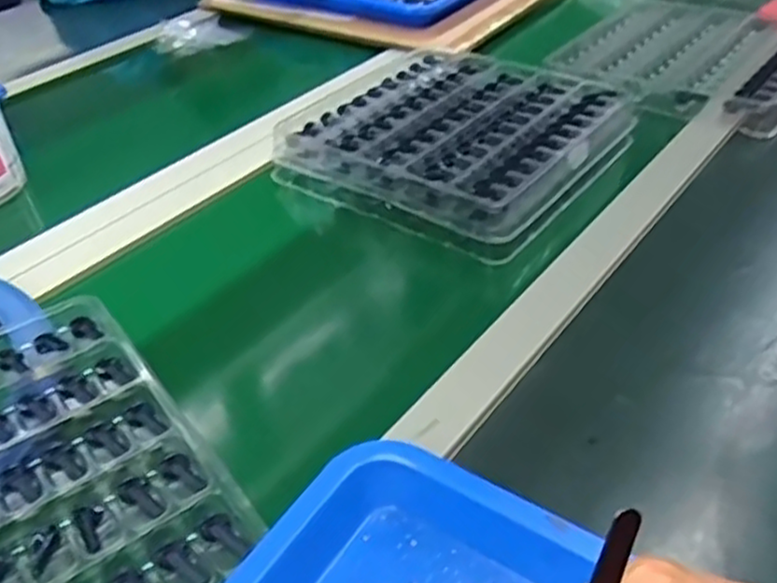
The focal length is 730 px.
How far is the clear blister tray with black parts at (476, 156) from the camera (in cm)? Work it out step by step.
Opposite edges: (273, 176), (637, 116)
Physical size ≈ 34.8 cm
Apparent size = √((637 - 273)² + (176 - 116)²) = 369 px
Depth = focal length × physical size / apparent size = 730 × 34.8 / 369 = 68.8 cm
